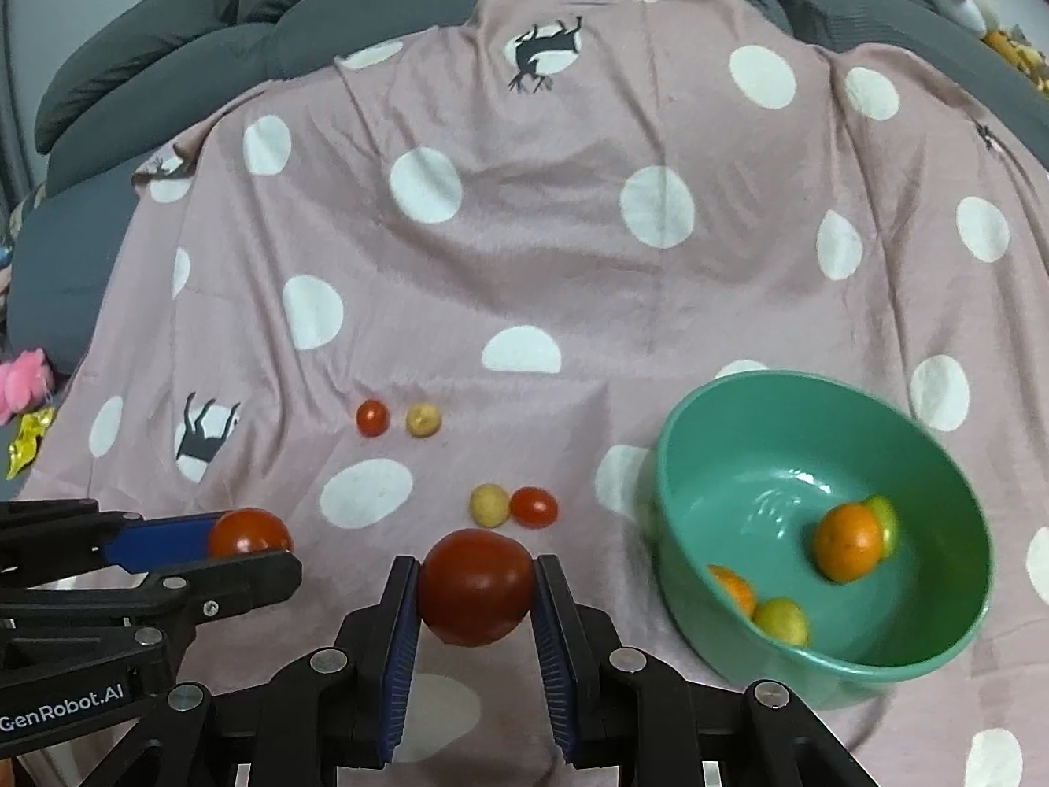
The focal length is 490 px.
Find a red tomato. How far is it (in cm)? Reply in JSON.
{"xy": [476, 585], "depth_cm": 10.6}
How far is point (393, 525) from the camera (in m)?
0.313
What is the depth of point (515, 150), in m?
0.349
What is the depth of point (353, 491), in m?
0.343
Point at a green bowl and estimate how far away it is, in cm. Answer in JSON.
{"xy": [764, 449], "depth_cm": 27.8}
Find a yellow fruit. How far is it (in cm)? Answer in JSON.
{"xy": [777, 617], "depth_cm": 18.8}
